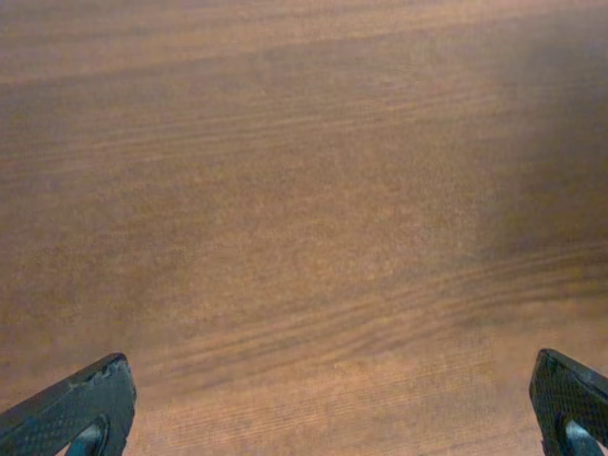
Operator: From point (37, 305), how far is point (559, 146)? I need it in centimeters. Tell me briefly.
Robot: A straight line from point (37, 305) to point (559, 146) would be 40.4 cm long.
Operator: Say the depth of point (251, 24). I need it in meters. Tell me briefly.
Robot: Point (251, 24) sits 0.397 m from the camera.
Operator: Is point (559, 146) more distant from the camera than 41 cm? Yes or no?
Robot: No.
